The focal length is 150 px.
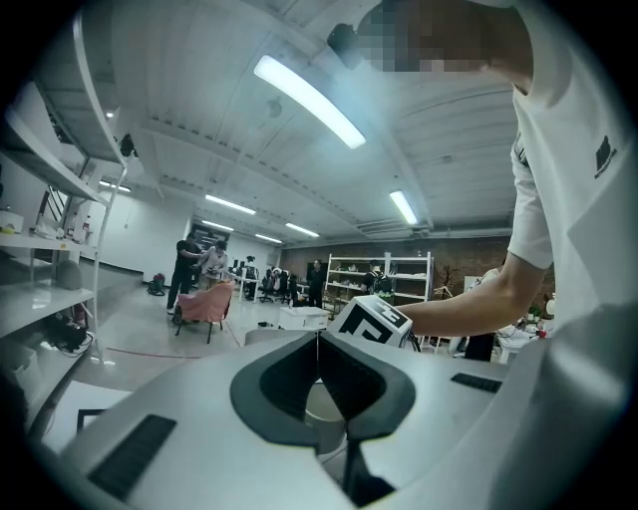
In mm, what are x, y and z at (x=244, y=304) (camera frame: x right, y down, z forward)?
(-2179, 1418, 4155)

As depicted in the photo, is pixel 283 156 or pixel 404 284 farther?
pixel 404 284

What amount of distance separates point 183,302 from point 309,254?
13.673ft

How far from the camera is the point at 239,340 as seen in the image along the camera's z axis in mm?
2083

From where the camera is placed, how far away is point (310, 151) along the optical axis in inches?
79.83

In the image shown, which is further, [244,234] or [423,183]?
[244,234]

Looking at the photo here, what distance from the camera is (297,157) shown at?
2185 mm

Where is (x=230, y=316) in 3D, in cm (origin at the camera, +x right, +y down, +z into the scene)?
(-194.2, 132.9, 298.4)

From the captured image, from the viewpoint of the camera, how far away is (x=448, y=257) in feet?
10.20

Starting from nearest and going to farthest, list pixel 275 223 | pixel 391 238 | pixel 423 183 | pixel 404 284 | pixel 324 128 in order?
pixel 324 128 < pixel 423 183 < pixel 404 284 < pixel 391 238 < pixel 275 223

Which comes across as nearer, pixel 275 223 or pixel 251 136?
pixel 251 136

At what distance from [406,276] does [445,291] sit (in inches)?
39.91

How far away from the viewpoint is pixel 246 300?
4698 millimetres

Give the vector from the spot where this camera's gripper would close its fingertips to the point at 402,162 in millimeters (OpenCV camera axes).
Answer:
(1096, -1288, 1529)

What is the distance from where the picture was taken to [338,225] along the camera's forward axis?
15.987 feet

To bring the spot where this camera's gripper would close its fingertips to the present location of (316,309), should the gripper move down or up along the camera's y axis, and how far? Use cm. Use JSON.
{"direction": "down", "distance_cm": 121.2}

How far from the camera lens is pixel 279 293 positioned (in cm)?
507.0

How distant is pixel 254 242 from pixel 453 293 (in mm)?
6059

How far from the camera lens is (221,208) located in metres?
4.38

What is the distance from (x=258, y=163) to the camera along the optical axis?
7.637 ft

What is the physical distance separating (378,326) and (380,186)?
9.907ft

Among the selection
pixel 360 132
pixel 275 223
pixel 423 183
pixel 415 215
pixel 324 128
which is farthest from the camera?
pixel 275 223

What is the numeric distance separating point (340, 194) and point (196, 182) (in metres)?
3.62

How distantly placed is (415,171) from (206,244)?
6298 mm

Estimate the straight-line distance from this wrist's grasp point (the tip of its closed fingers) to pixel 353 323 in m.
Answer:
0.07

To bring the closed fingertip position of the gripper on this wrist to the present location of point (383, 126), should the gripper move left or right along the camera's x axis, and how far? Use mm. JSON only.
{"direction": "right", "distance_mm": 671}

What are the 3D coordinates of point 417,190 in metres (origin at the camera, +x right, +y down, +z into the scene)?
(1.626, -1.087, 2.099)
